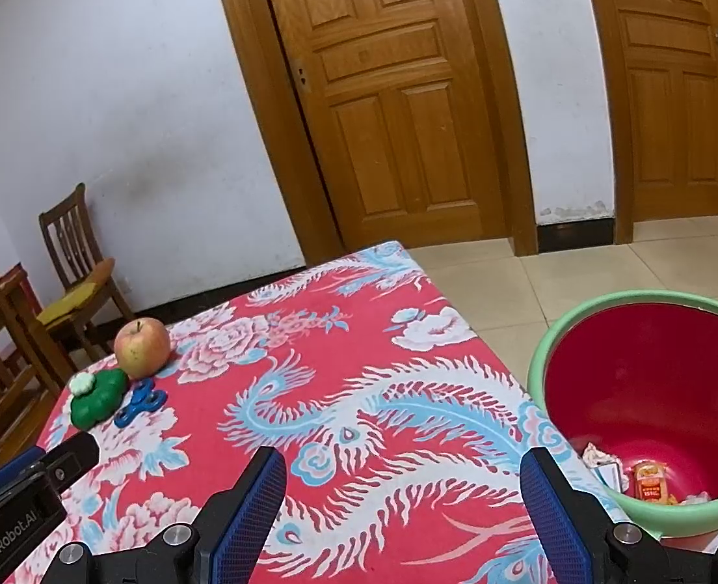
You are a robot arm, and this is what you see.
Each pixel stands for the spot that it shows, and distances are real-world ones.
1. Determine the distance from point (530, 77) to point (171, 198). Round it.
roughly 1.6 m
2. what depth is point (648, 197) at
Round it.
roughly 1.5 m
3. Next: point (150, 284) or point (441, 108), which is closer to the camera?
point (441, 108)
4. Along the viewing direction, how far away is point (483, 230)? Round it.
roughly 1.8 m
